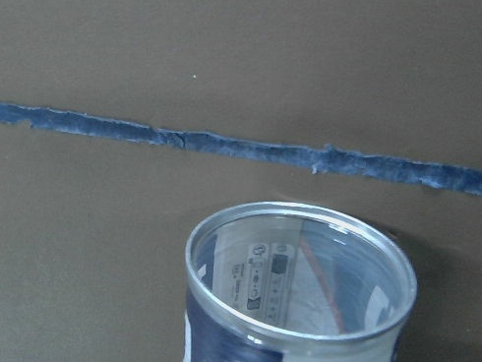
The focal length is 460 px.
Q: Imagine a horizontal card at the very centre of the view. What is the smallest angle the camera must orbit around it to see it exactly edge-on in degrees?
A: 65
